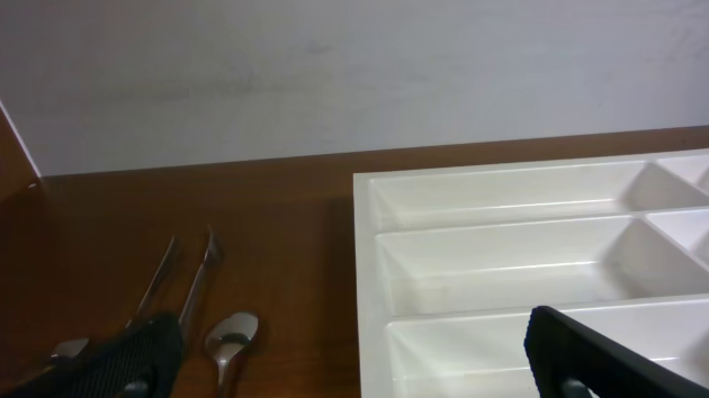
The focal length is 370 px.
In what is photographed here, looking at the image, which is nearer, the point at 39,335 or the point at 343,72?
the point at 39,335

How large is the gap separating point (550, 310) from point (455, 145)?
1.843ft

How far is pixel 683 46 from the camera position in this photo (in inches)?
21.91

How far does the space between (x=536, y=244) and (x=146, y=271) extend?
40.0 centimetres

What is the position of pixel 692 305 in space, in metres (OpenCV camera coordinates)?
(0.226, 0.071, 0.240)

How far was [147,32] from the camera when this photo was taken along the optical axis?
541 millimetres

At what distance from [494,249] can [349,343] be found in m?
0.16

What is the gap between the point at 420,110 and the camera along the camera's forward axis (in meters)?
0.60

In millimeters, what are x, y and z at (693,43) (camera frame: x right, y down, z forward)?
(524, -241, 555)

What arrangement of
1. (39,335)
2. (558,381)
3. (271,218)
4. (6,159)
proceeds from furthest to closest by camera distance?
1. (6,159)
2. (271,218)
3. (39,335)
4. (558,381)

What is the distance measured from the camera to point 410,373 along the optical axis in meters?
0.26

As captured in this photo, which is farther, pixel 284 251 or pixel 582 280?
pixel 284 251

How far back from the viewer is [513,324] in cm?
24.3

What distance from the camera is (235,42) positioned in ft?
1.80

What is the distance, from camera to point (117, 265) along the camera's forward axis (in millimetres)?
406

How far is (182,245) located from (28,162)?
41.6 cm

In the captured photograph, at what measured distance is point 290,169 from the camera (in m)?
0.59

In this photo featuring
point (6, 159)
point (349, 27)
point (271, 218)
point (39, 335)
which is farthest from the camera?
point (6, 159)

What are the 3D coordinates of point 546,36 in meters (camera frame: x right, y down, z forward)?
(0.293, -0.248, 0.550)

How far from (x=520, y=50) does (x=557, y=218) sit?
0.34 metres

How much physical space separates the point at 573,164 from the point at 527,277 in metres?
0.17

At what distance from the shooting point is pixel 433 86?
584 mm

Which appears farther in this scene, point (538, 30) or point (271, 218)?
point (538, 30)
